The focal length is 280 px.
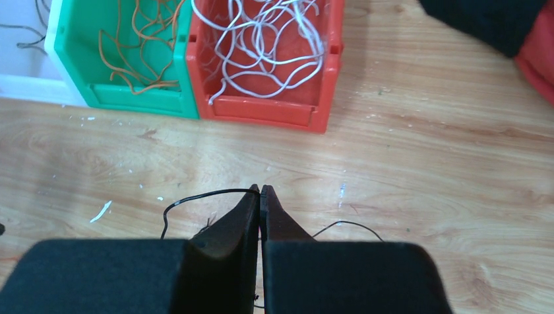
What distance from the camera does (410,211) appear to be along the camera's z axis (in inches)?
10.69

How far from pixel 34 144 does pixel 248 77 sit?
266mm

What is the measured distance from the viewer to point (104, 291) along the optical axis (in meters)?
0.030

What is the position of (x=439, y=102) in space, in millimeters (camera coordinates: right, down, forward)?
(158, -53, 275)

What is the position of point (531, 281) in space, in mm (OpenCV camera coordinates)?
(228, 111, 255)

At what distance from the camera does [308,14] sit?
28.9 cm

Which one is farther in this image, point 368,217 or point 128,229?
point 128,229

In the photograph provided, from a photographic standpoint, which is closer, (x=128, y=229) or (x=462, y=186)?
(x=462, y=186)

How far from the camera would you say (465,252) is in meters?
0.263

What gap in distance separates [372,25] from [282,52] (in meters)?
0.096

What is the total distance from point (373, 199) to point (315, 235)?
66 millimetres

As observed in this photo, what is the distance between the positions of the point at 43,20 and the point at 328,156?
36.4 cm

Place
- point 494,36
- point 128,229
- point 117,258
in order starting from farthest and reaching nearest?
point 128,229
point 494,36
point 117,258

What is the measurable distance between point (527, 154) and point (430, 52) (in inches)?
5.09

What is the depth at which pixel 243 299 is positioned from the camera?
6.4cm

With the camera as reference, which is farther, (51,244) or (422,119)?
(422,119)

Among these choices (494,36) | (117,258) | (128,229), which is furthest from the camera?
(128,229)

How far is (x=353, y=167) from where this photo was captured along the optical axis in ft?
0.921

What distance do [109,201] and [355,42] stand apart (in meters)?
0.313

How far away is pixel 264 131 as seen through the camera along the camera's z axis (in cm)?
29.4

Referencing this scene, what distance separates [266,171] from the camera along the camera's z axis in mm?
291

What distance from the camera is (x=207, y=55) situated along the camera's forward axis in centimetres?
24.1

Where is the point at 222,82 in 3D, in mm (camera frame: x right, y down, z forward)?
(-52, -71, 269)
